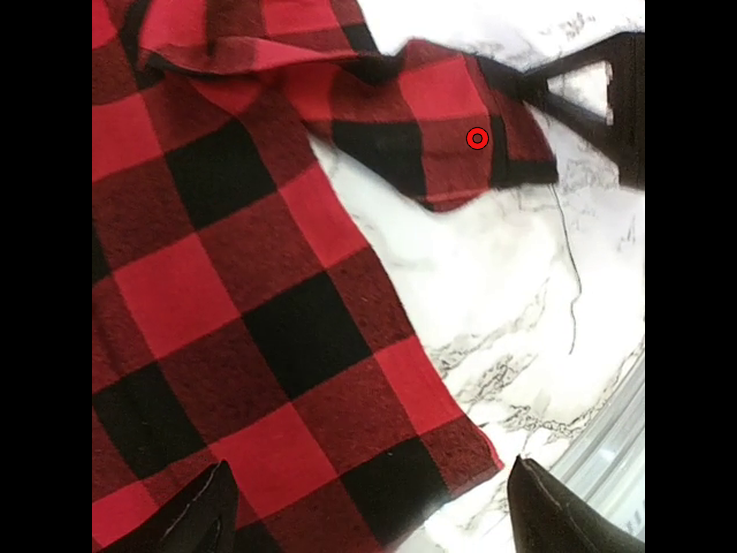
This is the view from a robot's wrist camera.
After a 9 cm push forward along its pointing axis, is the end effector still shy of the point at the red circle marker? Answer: Yes.
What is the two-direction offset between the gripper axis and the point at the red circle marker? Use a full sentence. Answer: The sideways and vertical offset from the gripper's axis to the point at the red circle marker is 5.0 cm to the right and 7.8 cm up.
